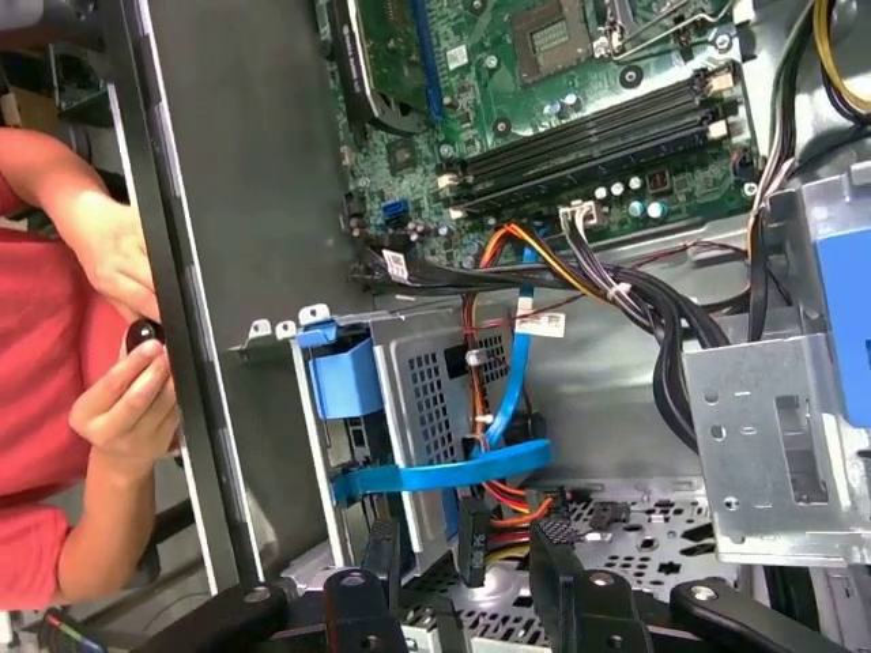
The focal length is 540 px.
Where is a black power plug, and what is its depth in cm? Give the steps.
Position in the image: (472, 535)
Endpoints: (469, 587), (475, 498)
Size in the image = √((475 - 469)² + (587 - 498)²) = 89 px
Real size ≈ 2.7 cm
Distance = focal length · real size / size in the image = 540 · 2.7 / 89 = 16.4 cm
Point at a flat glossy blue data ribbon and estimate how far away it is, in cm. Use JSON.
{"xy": [449, 471], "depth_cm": 17.5}
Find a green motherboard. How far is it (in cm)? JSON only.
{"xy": [545, 82], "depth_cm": 30.6}
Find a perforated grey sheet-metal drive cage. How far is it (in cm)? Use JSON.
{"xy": [423, 382], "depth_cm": 24.9}
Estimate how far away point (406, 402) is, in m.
0.234
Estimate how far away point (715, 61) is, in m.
0.262
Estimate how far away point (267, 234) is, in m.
0.300
